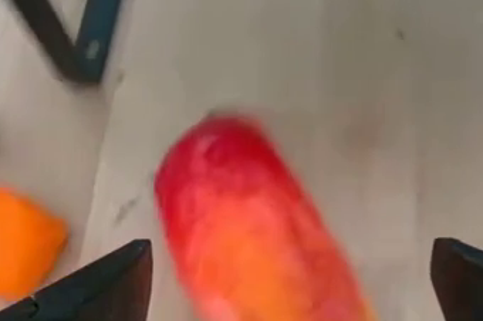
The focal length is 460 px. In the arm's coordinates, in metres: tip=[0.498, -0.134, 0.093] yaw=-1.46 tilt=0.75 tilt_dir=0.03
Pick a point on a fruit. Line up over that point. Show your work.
Fruit: at (266, 274)
Going straight down, the gripper lands at: (273, 278)
Offset right in the picture ≈ -0.003 m
Offset up in the picture ≈ 0.001 m
Picture right, in the arm's axes = (cos(yaw), sin(yaw)) = (cos(-1.46), sin(-1.46)) = (0.111, -0.994)
Picture up, in the arm's axes = (-sin(yaw), cos(yaw)) = (0.994, 0.111)
Move = offset right × picture right + offset up × picture up = -0.003 × (0.111, -0.994) + 0.001 × (0.994, 0.111) = (0.001, 0.003) m
New position = tip + move = (0.498, -0.134) + (0.001, 0.003) = (0.499, -0.131) m
Distance to move = √(0.001² + 0.003²) = 0.003 m
Already lined up (within 0.02 m)? 0.003 < 0.02, so yes
